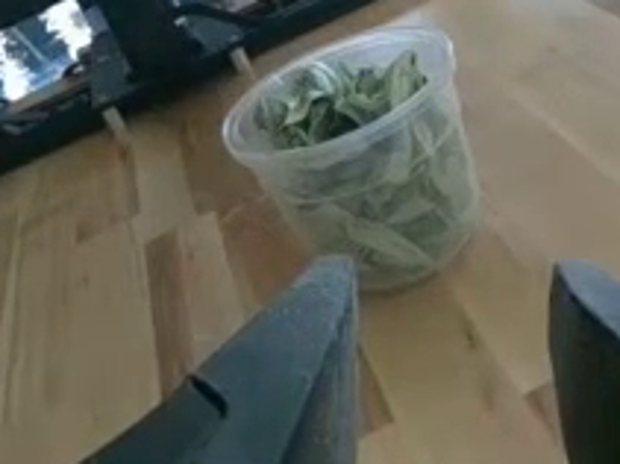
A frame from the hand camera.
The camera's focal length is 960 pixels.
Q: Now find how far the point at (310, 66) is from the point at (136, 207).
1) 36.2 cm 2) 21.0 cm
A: 2
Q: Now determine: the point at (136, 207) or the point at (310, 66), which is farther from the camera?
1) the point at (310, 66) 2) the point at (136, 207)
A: 2
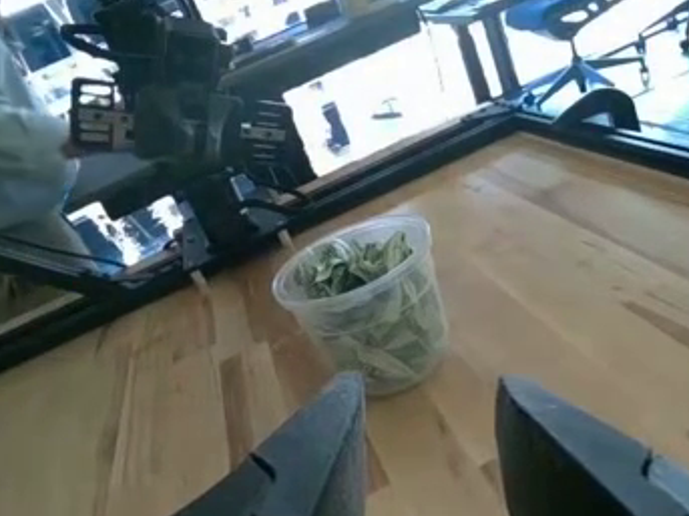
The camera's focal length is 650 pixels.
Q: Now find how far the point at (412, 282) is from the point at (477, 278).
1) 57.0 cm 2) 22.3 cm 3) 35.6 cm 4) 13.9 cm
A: 4
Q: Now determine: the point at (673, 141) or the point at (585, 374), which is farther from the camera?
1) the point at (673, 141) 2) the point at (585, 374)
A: 1
